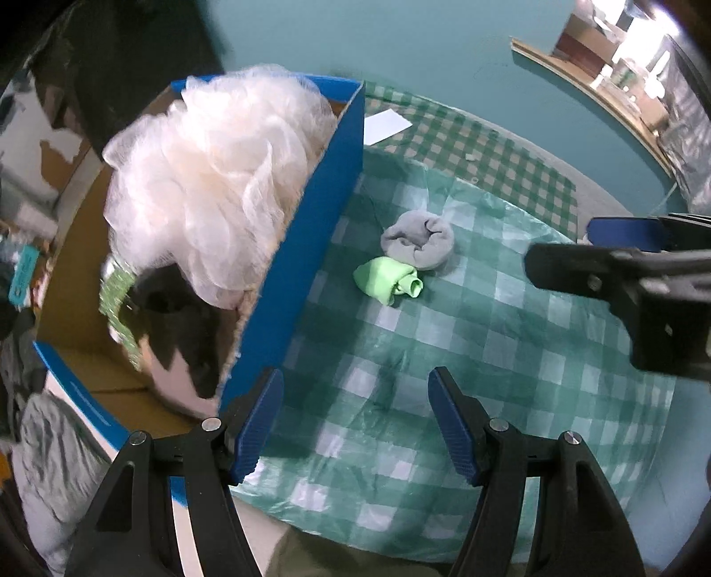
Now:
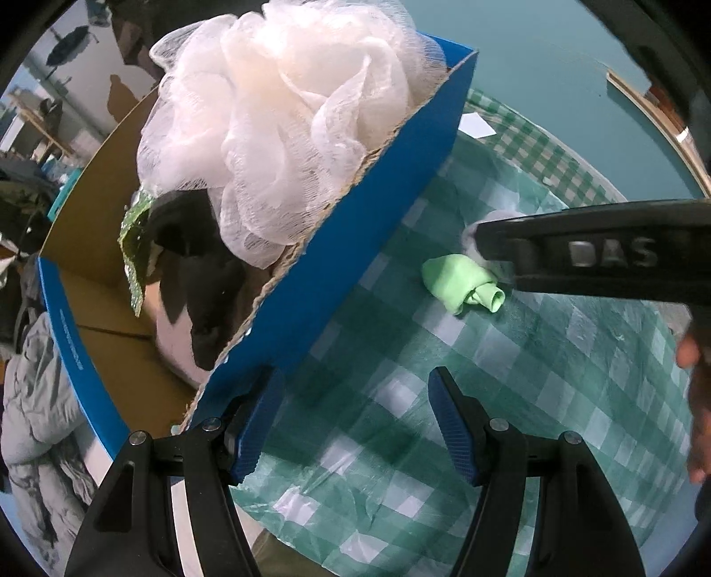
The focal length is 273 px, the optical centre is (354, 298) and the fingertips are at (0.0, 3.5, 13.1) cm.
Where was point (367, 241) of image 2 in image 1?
[307, 266]
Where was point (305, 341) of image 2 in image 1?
[277, 356]
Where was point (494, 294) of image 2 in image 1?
[411, 283]
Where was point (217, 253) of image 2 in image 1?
[194, 305]
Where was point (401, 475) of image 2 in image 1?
[385, 444]
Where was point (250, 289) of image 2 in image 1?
[225, 326]
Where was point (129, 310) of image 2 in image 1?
[128, 368]
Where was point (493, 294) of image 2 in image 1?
[410, 283]
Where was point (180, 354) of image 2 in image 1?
[181, 393]
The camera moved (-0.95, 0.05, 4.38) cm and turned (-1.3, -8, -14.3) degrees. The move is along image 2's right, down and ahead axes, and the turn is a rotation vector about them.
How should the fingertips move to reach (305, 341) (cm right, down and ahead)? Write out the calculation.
In image 1: (277, 356)
Lens distortion: too large to triangulate
Depth ≈ 15.5 cm
Right of the camera = (x - centre x) · depth / focal length = (305 - 354) · 15.5 / 273 = -2.8 cm
Down from the camera = (y - centre y) · depth / focal length = (341 - 298) · 15.5 / 273 = 2.4 cm
Offset = (right, down, depth) - fingertips = (-2.8, 2.4, 15.5) - (0.0, 3.5, 13.1) = (-2.8, -1.1, 2.4) cm
If I closed now, would that point be between the fingertips? no
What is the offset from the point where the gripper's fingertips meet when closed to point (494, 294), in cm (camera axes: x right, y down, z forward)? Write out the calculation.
In image 1: (411, 283)
Lens distortion: too large to triangulate
Depth ≈ 14.8 cm
Right of the camera ≈ 8.4 cm
Down from the camera ≈ -0.2 cm
Offset = (right, down, depth) - fingertips = (8.4, -0.2, 14.8) - (0.0, 3.5, 13.1) = (8.4, -3.7, 1.7) cm
If I closed now, would that point be between the fingertips? no
